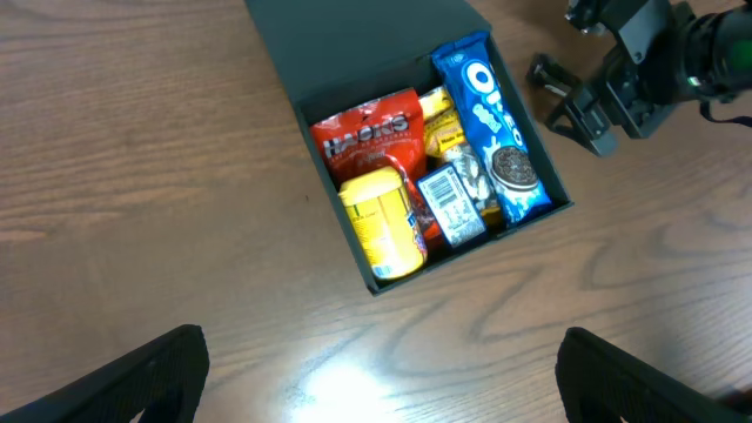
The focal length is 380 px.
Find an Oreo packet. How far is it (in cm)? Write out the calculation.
Position in the image: (461, 56)
Opposite edges: (458, 42), (527, 217)
Size in the image = √((527 - 458)² + (217 - 42)²) = 188 px
True size ≈ 17.0 cm
Distance from the camera = focal length × true size / size in the image = 380 × 17.0 / 188 = 34.4 cm
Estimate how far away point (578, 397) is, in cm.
8.4
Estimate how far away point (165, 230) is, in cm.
38.3
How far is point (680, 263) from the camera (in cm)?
43.0
